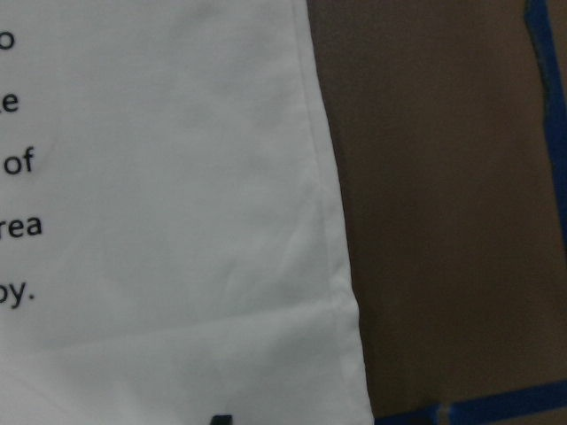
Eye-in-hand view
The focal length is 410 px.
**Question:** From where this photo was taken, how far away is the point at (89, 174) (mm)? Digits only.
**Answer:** 146

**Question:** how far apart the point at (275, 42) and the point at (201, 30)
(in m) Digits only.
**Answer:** 0.027

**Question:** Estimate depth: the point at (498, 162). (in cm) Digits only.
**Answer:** 15.1

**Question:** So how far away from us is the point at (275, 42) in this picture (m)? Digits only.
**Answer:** 0.148

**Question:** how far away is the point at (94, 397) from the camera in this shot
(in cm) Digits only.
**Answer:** 14.5

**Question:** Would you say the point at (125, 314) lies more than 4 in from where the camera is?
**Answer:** Yes

